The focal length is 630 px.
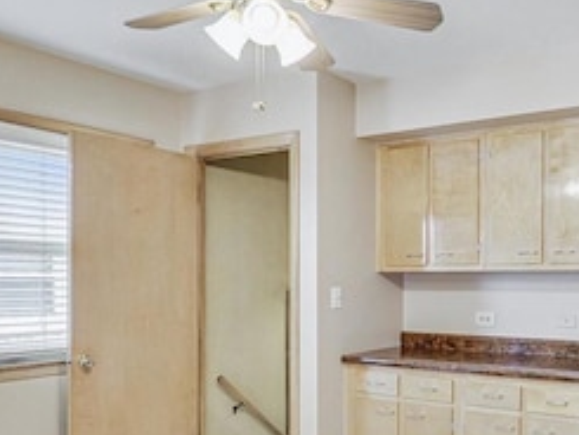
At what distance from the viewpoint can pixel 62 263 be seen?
3.71 meters

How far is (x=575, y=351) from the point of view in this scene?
3.20 m

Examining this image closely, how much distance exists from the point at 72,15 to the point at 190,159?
1.13 meters

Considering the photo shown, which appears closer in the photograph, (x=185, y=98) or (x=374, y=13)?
(x=374, y=13)

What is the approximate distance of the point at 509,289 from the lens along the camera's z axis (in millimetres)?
3529

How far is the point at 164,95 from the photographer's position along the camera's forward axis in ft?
13.8

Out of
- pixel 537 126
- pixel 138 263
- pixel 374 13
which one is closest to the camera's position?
pixel 374 13

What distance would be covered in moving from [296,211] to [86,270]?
1.11 metres

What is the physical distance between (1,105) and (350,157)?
67.9 inches

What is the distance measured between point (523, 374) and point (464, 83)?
1.55 m

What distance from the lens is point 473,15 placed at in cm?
272

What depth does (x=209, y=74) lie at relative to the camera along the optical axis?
151 inches

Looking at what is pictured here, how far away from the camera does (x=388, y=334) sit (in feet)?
12.7

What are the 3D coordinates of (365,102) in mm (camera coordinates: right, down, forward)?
(471, -645, 3729)

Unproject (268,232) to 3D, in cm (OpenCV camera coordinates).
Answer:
(-11, 13, 472)

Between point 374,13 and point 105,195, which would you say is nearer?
point 374,13

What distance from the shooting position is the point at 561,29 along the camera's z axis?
9.08 ft

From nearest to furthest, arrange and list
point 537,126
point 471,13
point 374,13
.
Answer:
point 374,13 → point 471,13 → point 537,126

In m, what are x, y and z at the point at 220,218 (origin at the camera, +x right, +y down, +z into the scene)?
(-0.40, 0.03, 4.37)

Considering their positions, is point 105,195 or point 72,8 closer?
point 72,8

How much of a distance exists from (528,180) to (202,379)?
2291 millimetres

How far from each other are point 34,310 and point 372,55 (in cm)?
217

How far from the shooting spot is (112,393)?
11.7ft
